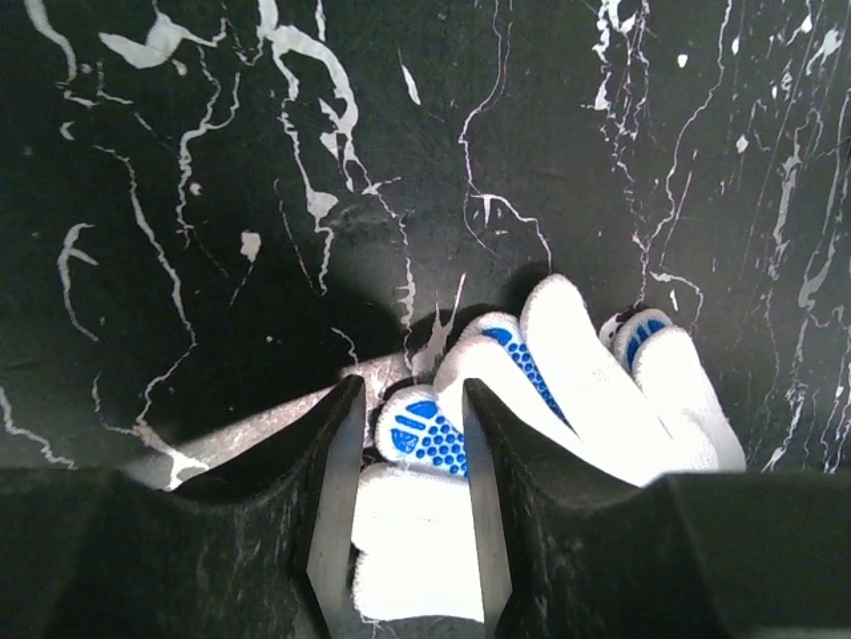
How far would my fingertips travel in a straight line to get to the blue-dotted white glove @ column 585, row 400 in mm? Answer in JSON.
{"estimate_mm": 66}
